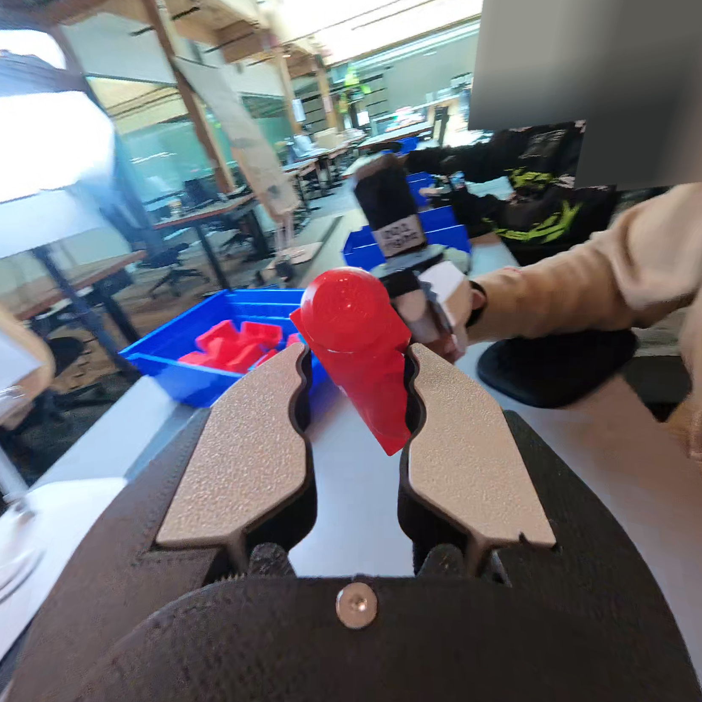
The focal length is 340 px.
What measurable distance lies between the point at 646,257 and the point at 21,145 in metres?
0.786

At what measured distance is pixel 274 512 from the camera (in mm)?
65

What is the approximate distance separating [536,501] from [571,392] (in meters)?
0.346

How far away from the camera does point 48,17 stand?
14.303 feet

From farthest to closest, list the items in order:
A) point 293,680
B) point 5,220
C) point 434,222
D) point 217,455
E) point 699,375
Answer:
point 434,222
point 5,220
point 699,375
point 217,455
point 293,680

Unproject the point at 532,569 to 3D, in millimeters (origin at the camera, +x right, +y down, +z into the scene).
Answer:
(31, 37, 55)

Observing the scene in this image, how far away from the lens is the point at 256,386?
0.333ft

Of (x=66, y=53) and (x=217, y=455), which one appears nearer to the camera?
(x=217, y=455)

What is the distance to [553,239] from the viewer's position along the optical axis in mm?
906

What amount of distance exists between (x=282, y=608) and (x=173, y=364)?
45.9 cm

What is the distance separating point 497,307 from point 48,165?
68.9cm

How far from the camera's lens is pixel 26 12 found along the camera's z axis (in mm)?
4216

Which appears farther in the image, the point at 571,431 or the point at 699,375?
the point at 571,431

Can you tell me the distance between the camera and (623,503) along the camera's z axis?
0.261 m

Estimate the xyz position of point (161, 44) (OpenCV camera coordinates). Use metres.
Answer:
(-2.315, -3.724, 4.484)

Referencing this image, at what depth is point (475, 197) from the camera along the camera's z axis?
95.7 cm

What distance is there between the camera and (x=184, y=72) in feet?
3.102

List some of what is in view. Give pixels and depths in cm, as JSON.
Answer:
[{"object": "blue bin", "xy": [180, 378], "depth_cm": 48.0}, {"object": "grey table", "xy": [669, 542], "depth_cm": 23.1}]
